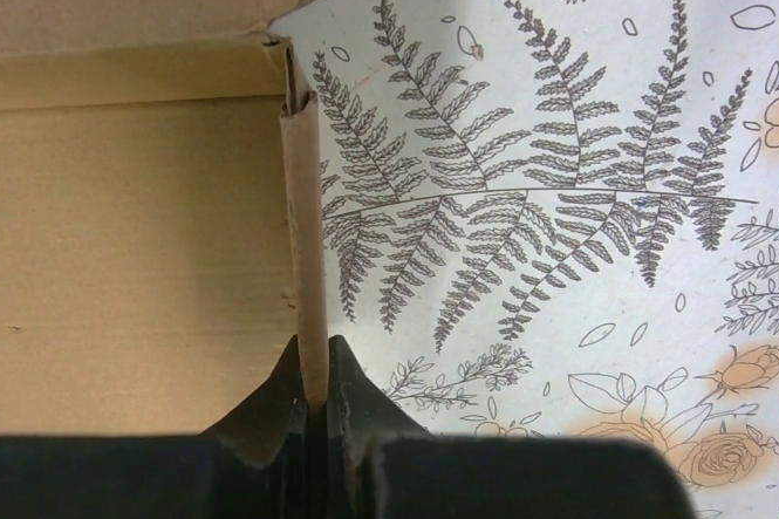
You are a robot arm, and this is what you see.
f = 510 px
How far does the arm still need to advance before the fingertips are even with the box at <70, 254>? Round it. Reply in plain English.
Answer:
The approach-axis offset between the TCP and the box at <70, 254> is 2 cm.
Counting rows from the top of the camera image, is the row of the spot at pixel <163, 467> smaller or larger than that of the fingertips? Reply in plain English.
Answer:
The row number is larger for the spot at pixel <163, 467>.
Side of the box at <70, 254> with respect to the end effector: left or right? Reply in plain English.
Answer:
To reach the box at <70, 254>, the hand has to go left.
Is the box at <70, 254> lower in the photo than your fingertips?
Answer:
No.
